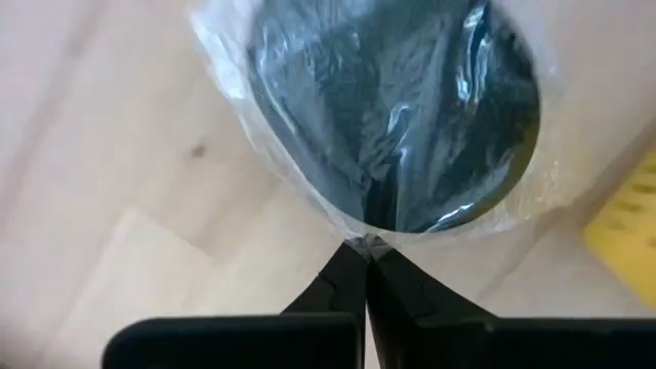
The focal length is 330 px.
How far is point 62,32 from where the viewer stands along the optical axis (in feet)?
0.40

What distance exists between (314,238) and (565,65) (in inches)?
4.24

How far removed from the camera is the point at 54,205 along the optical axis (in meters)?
0.14

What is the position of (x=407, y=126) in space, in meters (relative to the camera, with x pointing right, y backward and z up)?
(0.026, -0.111, 0.020)

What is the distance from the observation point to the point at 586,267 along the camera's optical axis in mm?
127

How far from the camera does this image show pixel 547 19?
0.11 meters

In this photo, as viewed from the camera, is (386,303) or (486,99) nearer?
(386,303)

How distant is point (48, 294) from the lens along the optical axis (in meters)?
0.15

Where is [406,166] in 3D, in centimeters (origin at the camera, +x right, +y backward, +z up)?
(2.6, -11.3, 0.7)

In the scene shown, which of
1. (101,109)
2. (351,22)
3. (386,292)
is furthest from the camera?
(101,109)

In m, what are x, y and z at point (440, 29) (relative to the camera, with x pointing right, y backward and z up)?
(0.034, -0.103, 0.050)

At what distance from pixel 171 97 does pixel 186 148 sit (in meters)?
0.02

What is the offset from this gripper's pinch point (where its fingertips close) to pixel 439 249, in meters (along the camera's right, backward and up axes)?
(0.033, -0.021, -0.005)

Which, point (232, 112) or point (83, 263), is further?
point (83, 263)

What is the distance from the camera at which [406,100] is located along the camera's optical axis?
0.11 m

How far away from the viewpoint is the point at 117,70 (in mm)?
122

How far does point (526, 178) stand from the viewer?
0.12m

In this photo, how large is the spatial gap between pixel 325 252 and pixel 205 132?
0.07 meters

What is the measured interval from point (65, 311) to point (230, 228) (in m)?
0.09

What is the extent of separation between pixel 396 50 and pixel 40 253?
0.562ft

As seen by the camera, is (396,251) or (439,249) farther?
(439,249)

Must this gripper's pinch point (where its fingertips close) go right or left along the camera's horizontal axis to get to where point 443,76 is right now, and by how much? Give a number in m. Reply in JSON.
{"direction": "right", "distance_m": 0.026}

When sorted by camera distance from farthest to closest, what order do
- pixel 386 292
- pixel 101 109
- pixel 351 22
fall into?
pixel 101 109, pixel 351 22, pixel 386 292

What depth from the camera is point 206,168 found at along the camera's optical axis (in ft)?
0.42

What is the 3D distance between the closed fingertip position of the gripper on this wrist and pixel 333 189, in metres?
0.02

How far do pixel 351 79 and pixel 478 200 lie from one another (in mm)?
60

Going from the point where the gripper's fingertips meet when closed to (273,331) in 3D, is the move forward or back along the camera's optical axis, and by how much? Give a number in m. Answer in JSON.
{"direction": "back", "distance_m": 0.074}
